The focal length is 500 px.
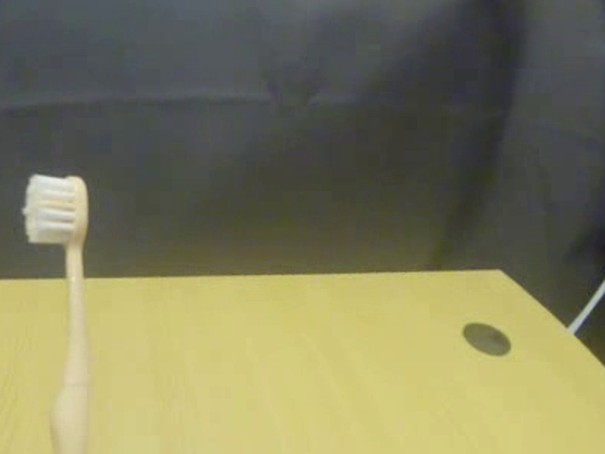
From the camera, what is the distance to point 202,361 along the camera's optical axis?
36.2cm

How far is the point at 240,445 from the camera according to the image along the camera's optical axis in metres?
0.286

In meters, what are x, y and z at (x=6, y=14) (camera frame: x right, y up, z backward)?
(-0.276, 0.272, -0.414)

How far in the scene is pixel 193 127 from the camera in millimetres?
503

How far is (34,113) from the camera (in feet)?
1.482

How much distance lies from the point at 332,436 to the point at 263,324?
0.146 meters

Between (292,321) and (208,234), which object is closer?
(292,321)

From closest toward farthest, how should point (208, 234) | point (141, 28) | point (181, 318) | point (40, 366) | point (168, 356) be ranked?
point (40, 366) < point (168, 356) < point (181, 318) < point (141, 28) < point (208, 234)

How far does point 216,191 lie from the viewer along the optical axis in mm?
529

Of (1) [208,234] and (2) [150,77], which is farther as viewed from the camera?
(1) [208,234]

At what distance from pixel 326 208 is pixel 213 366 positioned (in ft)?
0.886

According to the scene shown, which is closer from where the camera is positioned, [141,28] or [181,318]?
[181,318]

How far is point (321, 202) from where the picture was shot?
1.855 feet

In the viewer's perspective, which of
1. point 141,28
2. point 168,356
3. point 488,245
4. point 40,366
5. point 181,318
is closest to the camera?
point 40,366

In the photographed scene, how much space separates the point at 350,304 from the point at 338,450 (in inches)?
8.13

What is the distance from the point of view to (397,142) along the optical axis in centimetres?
56.9

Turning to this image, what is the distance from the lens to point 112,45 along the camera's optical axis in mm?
457

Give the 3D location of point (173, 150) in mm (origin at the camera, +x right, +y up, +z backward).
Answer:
(-131, 92, -504)

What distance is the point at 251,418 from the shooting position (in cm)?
31.3

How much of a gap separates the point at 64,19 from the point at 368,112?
342 millimetres

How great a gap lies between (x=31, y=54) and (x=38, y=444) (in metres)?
0.430

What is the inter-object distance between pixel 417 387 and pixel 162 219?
326 mm

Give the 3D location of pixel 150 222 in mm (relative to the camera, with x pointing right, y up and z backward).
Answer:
(-164, 6, -517)
